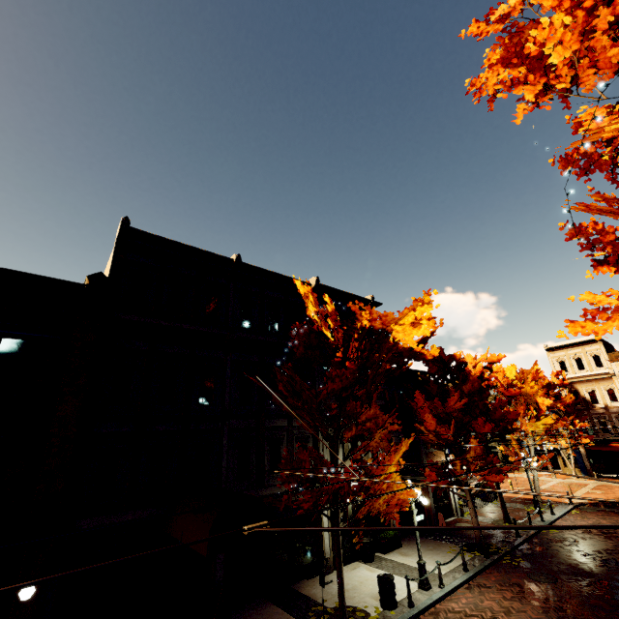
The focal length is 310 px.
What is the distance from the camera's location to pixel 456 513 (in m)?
21.2

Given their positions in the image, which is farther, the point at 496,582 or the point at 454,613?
the point at 496,582

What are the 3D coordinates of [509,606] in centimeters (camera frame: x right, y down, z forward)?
(690, 1027, 1069)

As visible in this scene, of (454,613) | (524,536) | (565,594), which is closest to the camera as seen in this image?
(454,613)

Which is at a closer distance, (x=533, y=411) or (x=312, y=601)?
(x=312, y=601)

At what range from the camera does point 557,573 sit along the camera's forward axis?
12852mm

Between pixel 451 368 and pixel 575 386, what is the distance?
94.9ft

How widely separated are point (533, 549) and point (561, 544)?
6.15 ft

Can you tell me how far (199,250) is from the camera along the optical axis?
14523mm

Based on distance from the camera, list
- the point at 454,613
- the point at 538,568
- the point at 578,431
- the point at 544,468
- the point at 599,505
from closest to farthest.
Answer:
the point at 454,613, the point at 538,568, the point at 599,505, the point at 578,431, the point at 544,468

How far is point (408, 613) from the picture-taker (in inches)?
408

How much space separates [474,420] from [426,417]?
3811 mm

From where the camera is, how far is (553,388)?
23641 millimetres

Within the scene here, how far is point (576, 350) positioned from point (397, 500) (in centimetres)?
3811

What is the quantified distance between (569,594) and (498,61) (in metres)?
16.9

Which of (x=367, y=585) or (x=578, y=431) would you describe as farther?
(x=578, y=431)

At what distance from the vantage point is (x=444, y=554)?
49.2ft

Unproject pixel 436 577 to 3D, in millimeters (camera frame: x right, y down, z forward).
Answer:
(5233, 11043, 12734)

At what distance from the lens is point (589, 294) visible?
757 centimetres

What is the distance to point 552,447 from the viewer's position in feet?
110

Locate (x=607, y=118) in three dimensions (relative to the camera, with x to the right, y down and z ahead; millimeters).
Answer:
(6297, -4031, 6531)

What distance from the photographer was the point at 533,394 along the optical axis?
78.3 feet

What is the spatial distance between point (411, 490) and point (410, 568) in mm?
5888
